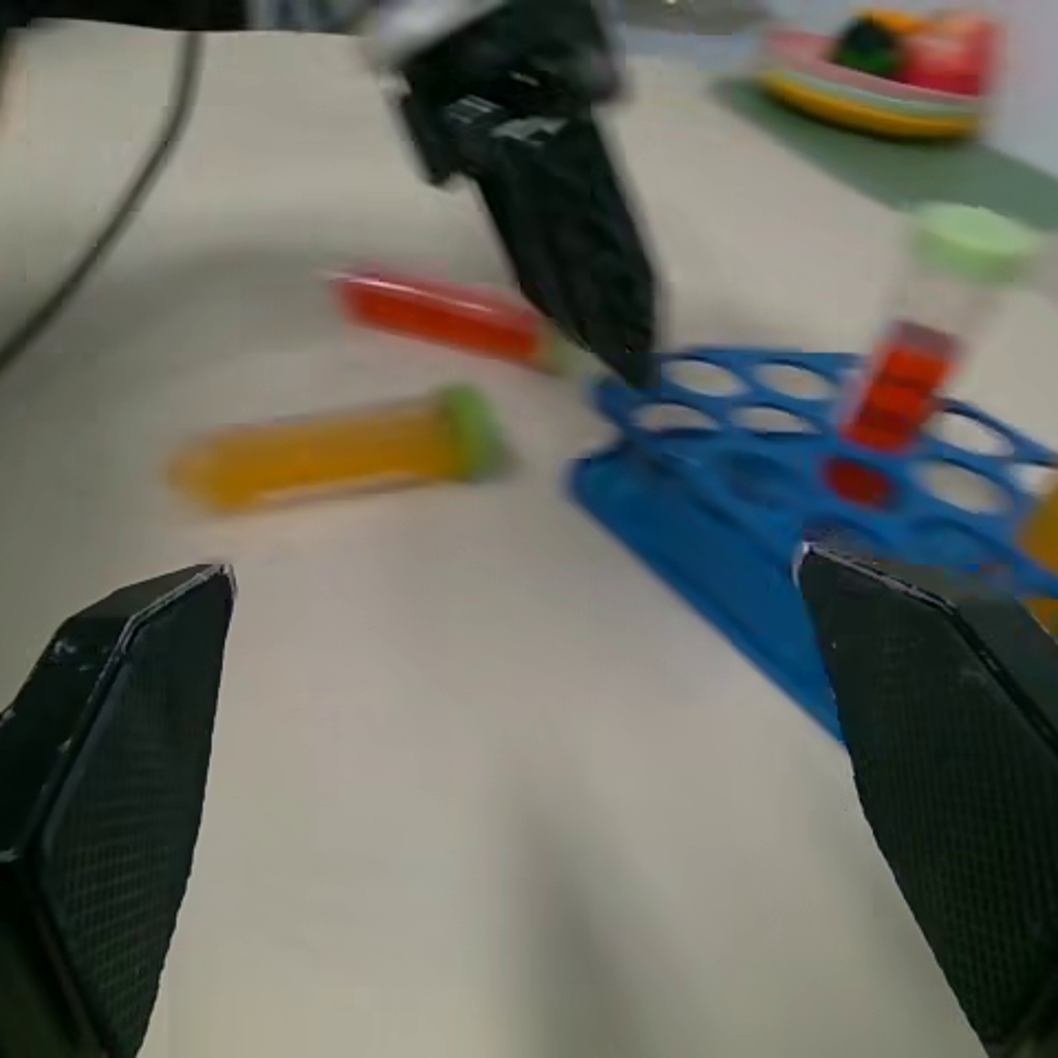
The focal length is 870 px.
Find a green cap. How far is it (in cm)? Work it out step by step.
Pixel: (970, 243)
Edges: (915, 223), (1031, 264)
Apparent span = √((1031 - 915)² + (264 - 223)²) = 123 px
Actual span ≈ 3.3 cm
Distance = focal length · actual span / apparent span = 870 · 3.3 / 123 = 23.3 cm
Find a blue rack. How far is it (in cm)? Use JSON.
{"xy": [706, 486], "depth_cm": 26.5}
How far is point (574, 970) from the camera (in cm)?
19.6
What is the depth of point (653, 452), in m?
0.28
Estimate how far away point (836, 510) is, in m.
0.26
